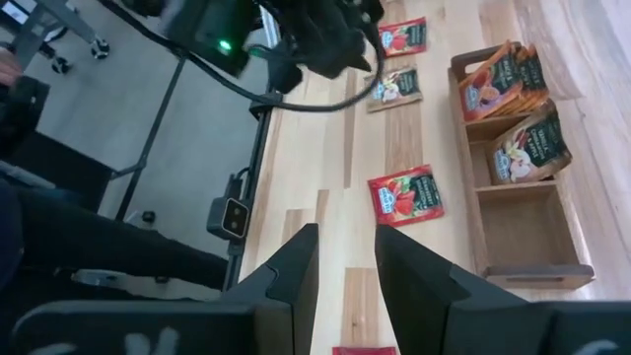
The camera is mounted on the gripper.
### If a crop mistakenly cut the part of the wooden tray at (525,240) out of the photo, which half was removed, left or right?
right

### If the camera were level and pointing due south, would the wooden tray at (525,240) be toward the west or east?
west

